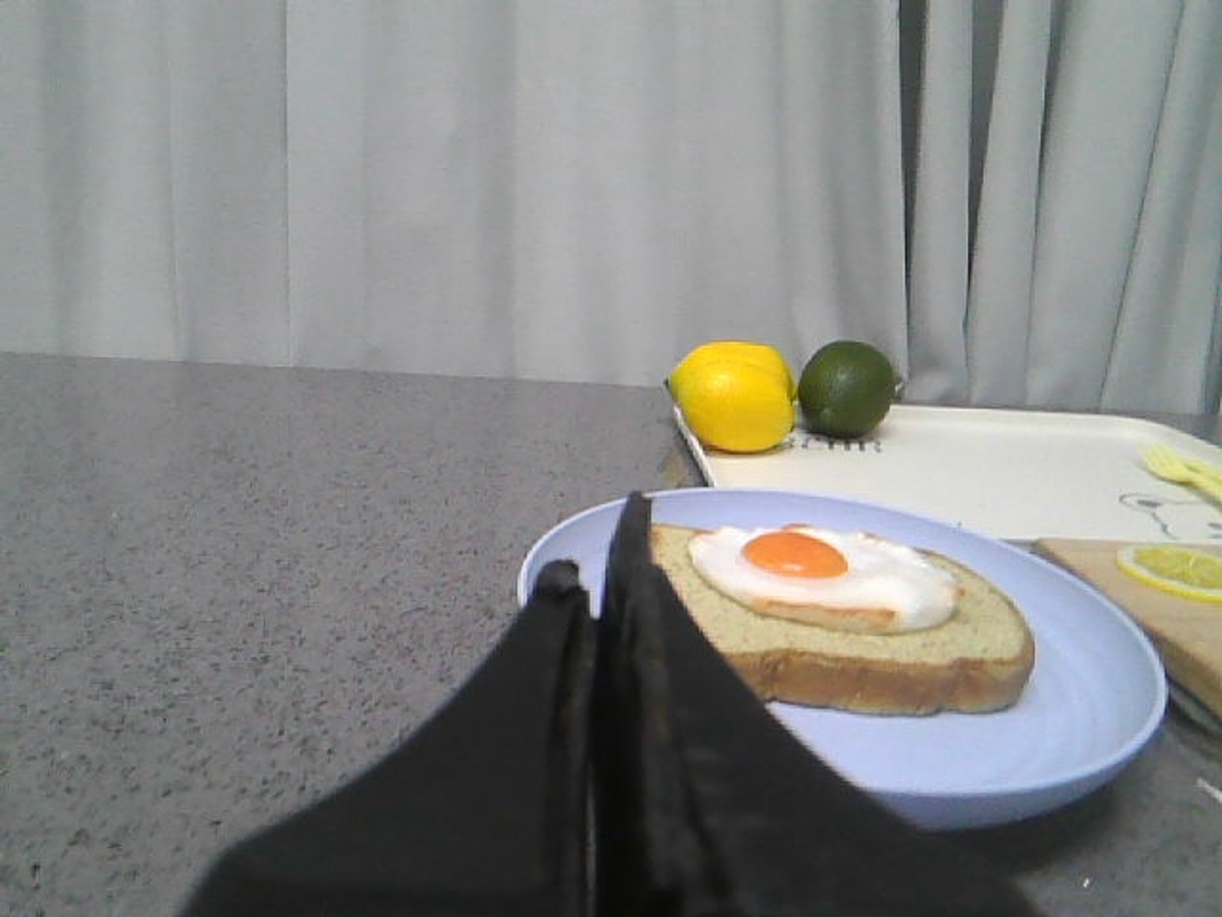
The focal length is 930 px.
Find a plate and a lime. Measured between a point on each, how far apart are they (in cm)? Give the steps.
Plate: at (1089, 711), depth ~ 32.1 cm
Lime: at (846, 386), depth ~ 64.5 cm
Offset in the image plane ~ 12.1 cm
Depth offset = 64.5 - 32.1 = 32.4 cm
Total distance = sqrt(offset in the image plane**2 + depth offset**2) = sqrt(12.1**2 + 32.4**2) = 34.6 cm
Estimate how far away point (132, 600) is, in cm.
38.1
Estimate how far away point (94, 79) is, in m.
0.721
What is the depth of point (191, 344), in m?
0.778
